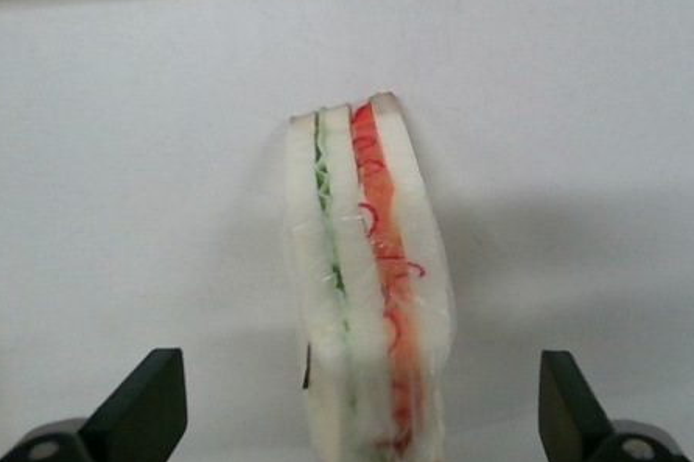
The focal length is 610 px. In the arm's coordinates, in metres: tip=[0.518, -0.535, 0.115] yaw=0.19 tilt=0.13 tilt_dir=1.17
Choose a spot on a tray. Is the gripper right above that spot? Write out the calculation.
Tray: at (596, 87)
Going straight down, the gripper lands at: (366, 344)
Gap right in the image ≈ 0.103 m
Gap up in the image ≈ 0.081 m
Image right, in the arm's axes = (cos(yaw), sin(yaw)) = (cos(0.19), sin(0.19)) = (0.982, 0.189)
Image up, in the arm's axes = (-sin(yaw), cos(yaw)) = (-0.189, 0.982)
Move = gap right · image right + gap up · image up = 0.103 · (0.982, 0.189) + 0.081 · (-0.189, 0.982) = (0.086, 0.099) m
New position = tip + move = (0.518, -0.535) + (0.086, 0.099) = (0.604, -0.436) m
Length of the move = √(0.086² + 0.099²) = 0.131 m
Lined up (within 0.02 m)? 0.131 ≥ 0.02, so no
